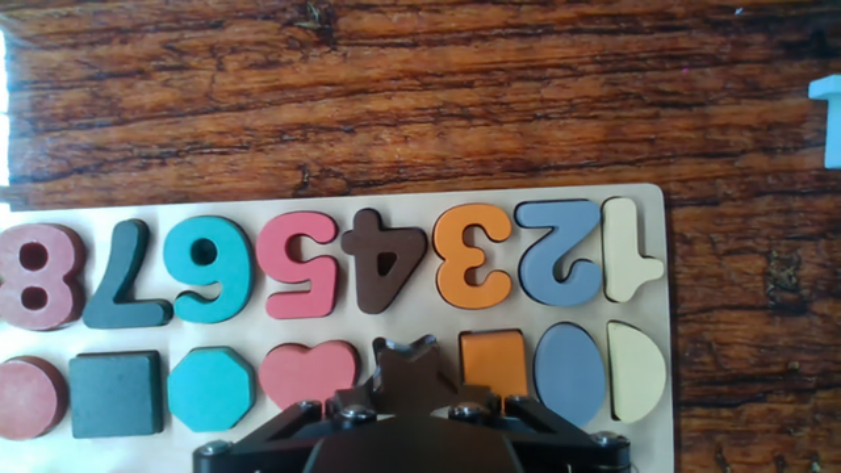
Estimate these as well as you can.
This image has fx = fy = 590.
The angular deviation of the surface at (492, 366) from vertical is 89 deg.
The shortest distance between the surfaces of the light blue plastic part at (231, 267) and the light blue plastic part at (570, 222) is 0.111 m.
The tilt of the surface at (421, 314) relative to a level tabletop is 1 deg.
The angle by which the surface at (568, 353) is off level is 4 deg.
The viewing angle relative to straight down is 3 deg.
